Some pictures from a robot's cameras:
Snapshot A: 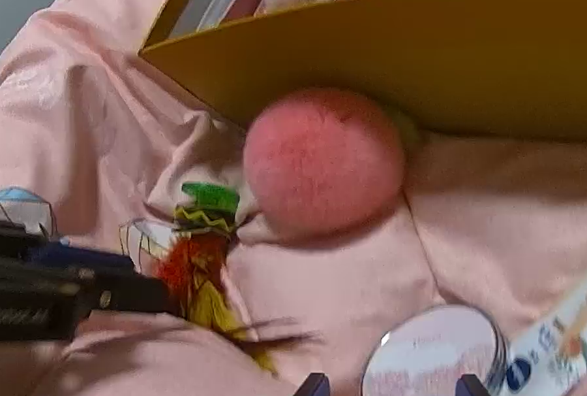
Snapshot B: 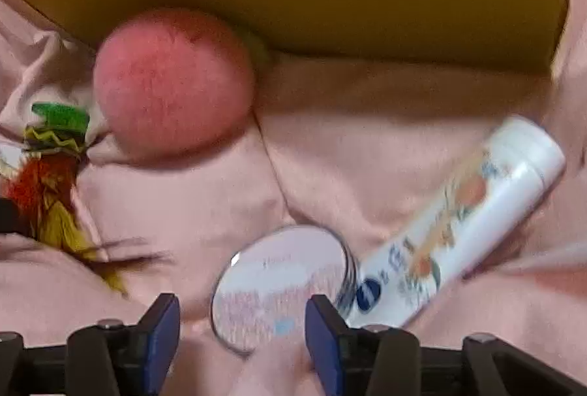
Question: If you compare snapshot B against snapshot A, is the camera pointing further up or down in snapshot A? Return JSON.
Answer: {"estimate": "up"}

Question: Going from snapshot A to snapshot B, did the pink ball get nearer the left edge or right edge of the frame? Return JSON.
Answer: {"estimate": "left edge"}

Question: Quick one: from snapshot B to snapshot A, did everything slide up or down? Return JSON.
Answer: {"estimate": "down"}

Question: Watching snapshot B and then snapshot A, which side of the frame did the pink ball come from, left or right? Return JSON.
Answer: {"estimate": "left"}

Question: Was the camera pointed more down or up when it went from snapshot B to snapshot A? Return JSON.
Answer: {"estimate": "up"}

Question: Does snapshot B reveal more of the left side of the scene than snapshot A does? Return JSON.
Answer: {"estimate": "no"}

